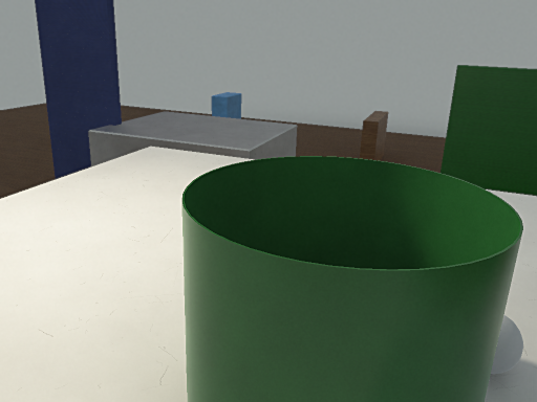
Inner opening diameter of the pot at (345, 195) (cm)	17
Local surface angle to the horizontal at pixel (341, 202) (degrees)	90
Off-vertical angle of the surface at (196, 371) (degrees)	0
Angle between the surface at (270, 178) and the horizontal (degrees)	90
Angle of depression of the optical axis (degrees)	19
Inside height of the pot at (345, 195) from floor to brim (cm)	14
